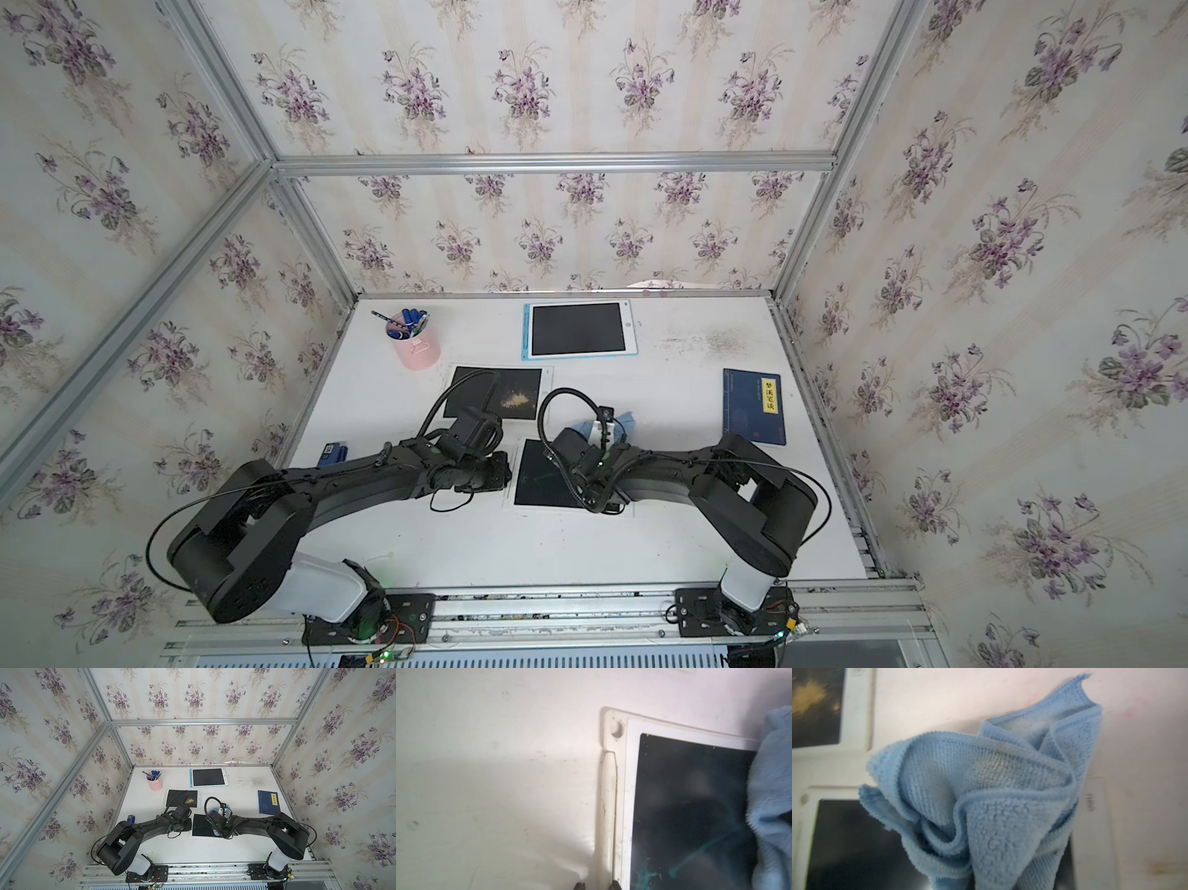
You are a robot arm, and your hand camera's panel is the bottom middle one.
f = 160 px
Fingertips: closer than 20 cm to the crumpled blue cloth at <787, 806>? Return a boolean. True
